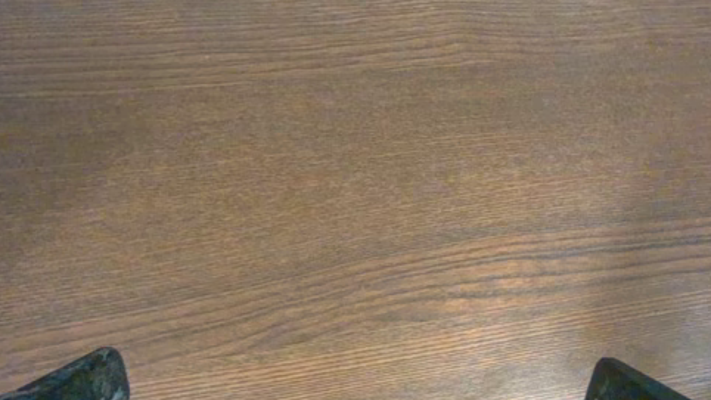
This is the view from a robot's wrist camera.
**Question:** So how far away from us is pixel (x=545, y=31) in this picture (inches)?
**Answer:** 14.0

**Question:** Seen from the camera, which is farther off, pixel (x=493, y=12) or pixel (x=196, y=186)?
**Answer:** pixel (x=493, y=12)

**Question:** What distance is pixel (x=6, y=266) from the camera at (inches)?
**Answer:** 10.8

